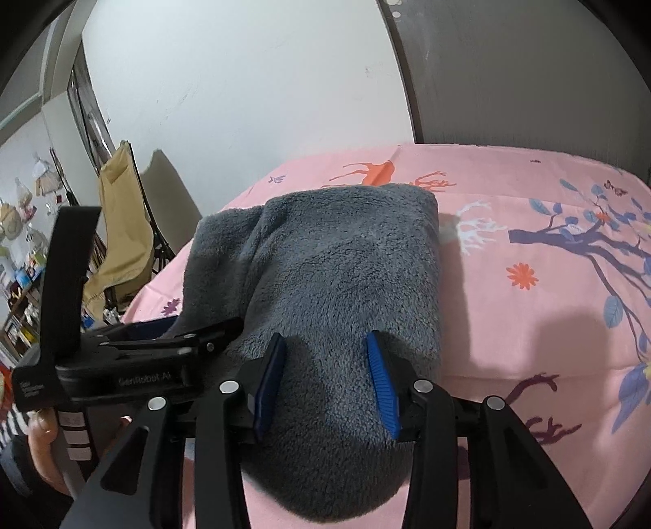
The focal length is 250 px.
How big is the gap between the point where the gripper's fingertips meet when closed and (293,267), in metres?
0.059

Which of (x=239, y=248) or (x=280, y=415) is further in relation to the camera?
(x=239, y=248)

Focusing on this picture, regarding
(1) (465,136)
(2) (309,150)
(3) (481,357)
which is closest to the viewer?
(3) (481,357)

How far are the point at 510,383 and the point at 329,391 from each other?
125 millimetres

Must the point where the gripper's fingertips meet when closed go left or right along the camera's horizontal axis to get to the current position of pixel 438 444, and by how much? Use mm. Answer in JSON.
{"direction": "right", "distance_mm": 28}

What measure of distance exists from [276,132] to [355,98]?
0.266 meters

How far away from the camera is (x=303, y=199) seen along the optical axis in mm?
199

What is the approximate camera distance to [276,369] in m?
0.099

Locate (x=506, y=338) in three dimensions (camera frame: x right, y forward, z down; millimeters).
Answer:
(133, 148, 47)

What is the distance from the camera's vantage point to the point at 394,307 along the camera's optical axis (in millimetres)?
134

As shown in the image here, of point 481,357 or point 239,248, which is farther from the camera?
point 239,248

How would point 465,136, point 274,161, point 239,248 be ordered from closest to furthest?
point 239,248
point 465,136
point 274,161

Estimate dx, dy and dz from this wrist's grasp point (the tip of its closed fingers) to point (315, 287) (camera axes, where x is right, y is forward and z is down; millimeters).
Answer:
(-8, 18, -30)

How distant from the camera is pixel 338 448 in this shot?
0.268 ft

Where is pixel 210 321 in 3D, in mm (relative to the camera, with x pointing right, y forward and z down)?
(-81, 159, 32)

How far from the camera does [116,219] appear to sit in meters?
0.954

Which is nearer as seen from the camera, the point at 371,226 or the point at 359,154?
the point at 371,226

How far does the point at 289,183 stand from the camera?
0.528 meters

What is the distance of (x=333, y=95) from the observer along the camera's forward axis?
504mm

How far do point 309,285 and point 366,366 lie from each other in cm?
6.1

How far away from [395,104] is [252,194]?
39.9cm

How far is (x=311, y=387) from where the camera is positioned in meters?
0.103

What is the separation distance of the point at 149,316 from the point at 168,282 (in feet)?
0.241

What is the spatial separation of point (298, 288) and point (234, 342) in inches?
2.09

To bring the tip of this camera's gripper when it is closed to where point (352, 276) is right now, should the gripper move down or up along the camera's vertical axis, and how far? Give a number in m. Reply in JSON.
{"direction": "up", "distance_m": 0.036}

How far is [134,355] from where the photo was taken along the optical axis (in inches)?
3.73

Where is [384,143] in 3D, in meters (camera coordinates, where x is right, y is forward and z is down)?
(0.142, 0.549, -0.328)
